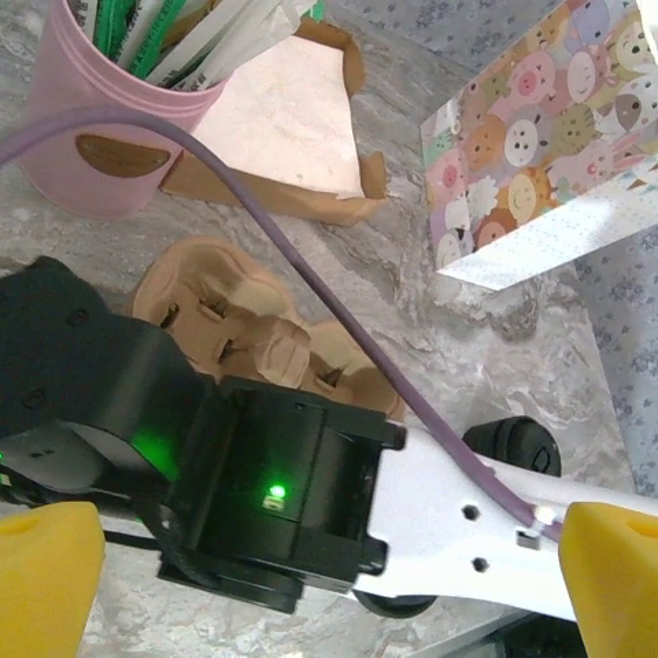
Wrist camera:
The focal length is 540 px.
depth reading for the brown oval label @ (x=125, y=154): 34 centimetres
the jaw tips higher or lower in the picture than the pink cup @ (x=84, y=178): lower
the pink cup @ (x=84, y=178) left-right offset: left: 17 centimetres
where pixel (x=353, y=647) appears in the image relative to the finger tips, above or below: below
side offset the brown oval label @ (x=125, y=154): left: 13 centimetres
